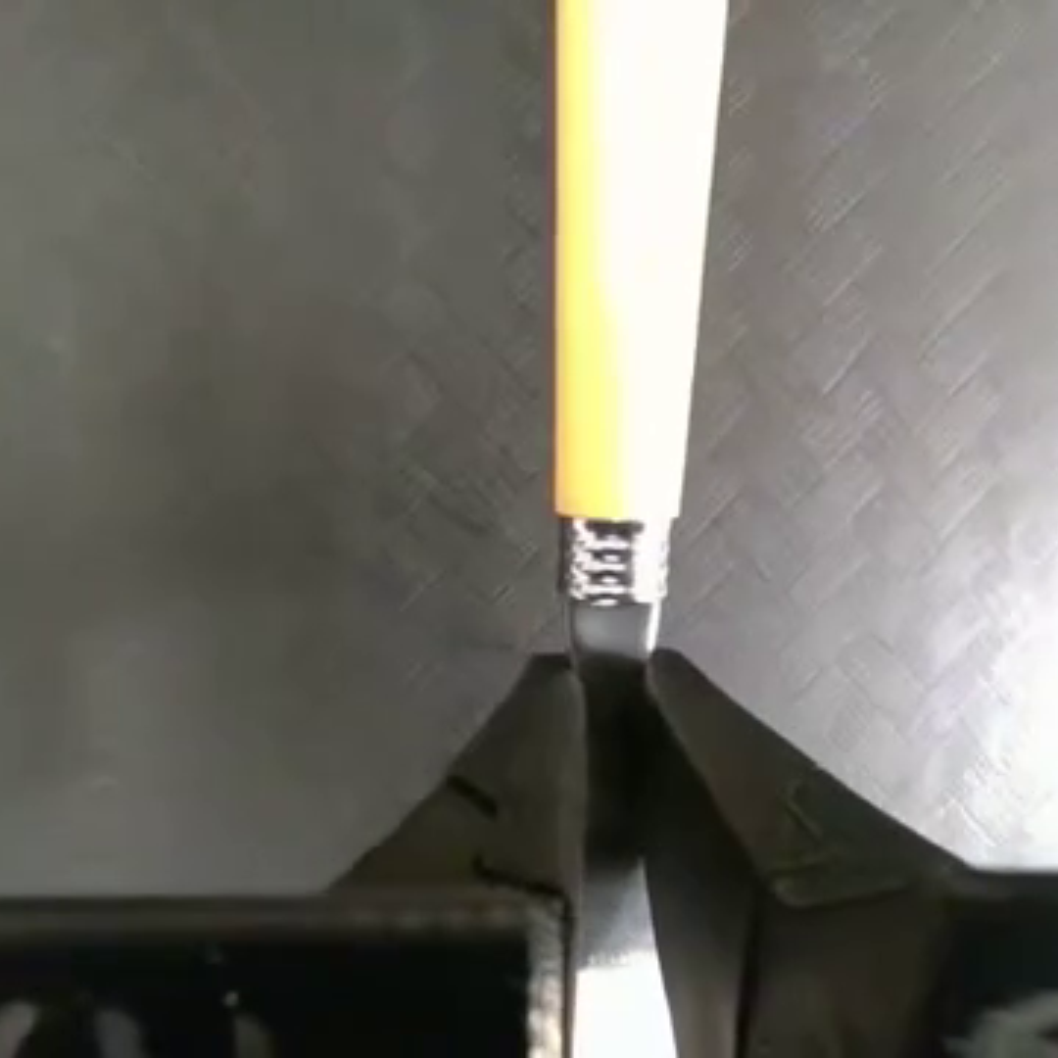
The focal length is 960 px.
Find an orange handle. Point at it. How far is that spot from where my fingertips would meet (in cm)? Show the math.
Where the fingertips would meet: pixel (605, 688), depth: about 10.9 cm
Orange handle: pixel (639, 265), depth: about 9.1 cm
Ahead = object depth - fingertip depth = 9.1 - 10.9 = -1.8 cm
Right of the fingertips: about 0.2 cm
Down from the fingertips: about -4.3 cm
Distance = sqrt(ahead^2 + right^2 + down^2) = sqrt((-1.8)^2 + 0.2^2 + (-4.3)^2) = 4.7 cm
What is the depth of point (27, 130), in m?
0.12
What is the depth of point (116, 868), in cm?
13.0
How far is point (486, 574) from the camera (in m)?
0.14
